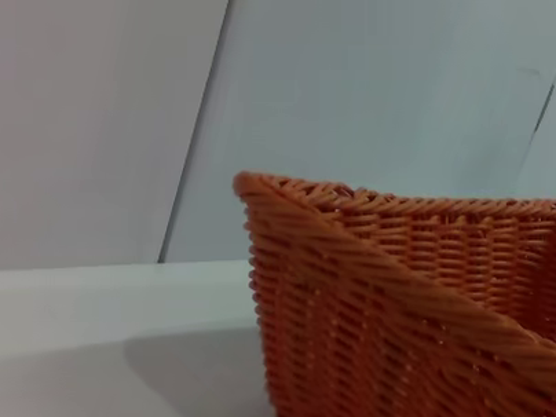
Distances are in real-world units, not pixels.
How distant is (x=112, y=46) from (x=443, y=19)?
25.0 centimetres

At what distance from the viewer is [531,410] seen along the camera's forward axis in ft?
0.80

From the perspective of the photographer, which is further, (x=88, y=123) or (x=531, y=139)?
(x=531, y=139)

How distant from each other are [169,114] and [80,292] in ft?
0.35

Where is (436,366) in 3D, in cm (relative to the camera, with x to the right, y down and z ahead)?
(5.1, 5.1, 26.6)

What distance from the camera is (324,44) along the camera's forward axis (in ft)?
1.69

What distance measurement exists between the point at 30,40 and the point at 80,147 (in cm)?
6.2

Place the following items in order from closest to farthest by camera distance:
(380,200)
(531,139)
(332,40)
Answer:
(380,200)
(332,40)
(531,139)

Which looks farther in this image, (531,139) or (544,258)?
(531,139)

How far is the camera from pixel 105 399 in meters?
0.34

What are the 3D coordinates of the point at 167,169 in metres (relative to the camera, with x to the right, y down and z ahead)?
(-0.062, -0.022, 0.481)

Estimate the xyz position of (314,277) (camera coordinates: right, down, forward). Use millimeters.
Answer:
(13, 25, 307)

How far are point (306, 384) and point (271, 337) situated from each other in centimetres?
2.5

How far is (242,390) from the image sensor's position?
384 mm

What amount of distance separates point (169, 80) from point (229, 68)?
1.52 inches

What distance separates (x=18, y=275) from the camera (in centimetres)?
43.5

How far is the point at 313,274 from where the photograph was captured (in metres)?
0.31

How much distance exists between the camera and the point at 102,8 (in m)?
0.41

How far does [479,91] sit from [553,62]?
0.304 ft

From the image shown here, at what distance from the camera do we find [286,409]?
350mm

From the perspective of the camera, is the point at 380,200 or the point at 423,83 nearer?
the point at 380,200

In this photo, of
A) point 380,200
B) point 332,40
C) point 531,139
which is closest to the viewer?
point 380,200

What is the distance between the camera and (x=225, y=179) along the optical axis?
20.18 inches
